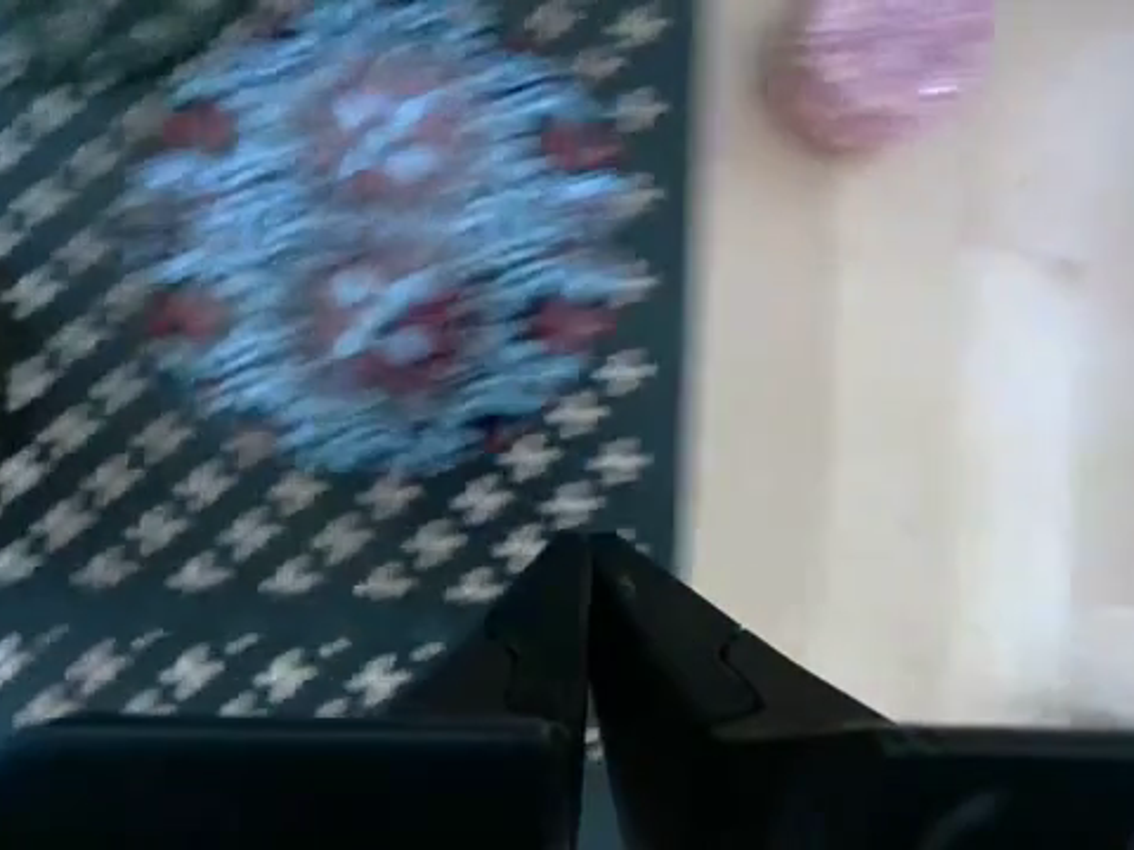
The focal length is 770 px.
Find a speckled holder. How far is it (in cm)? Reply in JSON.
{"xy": [379, 187], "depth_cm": 13.7}
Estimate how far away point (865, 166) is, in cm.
28.3
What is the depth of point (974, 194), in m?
0.28
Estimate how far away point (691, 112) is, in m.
0.14
